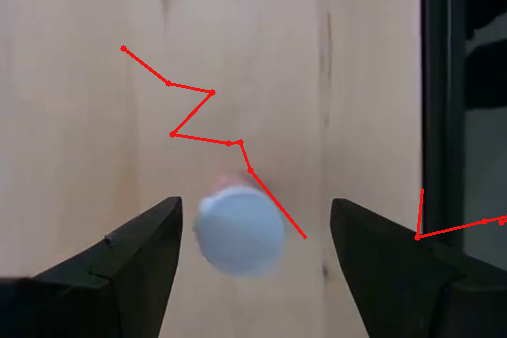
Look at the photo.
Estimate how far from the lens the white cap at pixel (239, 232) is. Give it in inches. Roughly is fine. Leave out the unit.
4
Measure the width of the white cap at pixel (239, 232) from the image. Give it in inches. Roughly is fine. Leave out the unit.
1
